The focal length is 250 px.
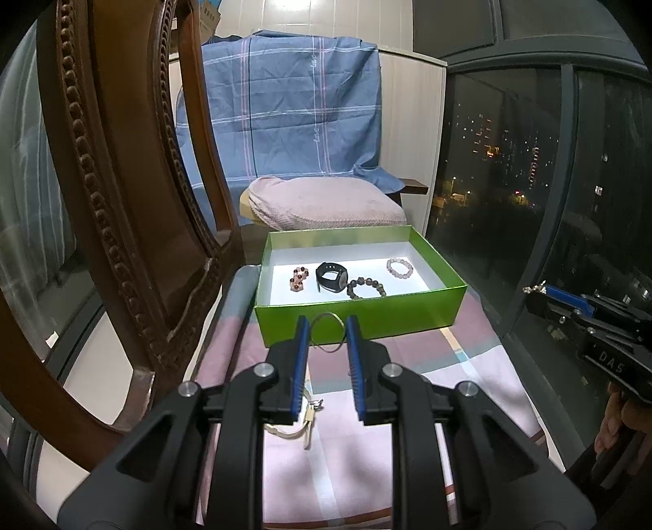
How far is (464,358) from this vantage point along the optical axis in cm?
27.4

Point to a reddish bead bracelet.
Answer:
(298, 279)

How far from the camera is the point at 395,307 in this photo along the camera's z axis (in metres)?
0.290

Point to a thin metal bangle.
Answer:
(326,317)

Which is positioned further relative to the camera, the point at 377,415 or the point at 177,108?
the point at 177,108

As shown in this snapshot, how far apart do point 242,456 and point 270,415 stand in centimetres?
2.1

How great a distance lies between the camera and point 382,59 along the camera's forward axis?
0.868 m

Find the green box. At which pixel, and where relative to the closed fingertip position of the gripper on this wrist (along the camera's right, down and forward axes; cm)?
(407,316), offset (10.4, 3.9, 17.2)

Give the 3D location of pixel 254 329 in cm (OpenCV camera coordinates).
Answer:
(-9.9, 9.8, 32.7)

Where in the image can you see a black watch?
(331,277)

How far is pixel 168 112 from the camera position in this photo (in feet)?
0.675

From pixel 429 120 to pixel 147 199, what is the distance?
49.86 inches

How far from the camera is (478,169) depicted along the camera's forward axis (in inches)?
35.93

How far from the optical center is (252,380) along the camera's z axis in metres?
0.069

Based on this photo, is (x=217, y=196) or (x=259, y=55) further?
(x=259, y=55)

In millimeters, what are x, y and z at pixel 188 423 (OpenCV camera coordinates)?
(-37, 44, 49)

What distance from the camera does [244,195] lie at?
1.949 ft

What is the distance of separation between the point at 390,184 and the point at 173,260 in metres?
0.907

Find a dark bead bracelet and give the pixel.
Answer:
(365, 288)

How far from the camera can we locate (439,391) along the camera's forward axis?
0.069 metres

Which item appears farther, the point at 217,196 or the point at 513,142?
the point at 513,142

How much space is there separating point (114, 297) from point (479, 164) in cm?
121.8

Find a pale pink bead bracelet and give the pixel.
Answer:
(399, 269)
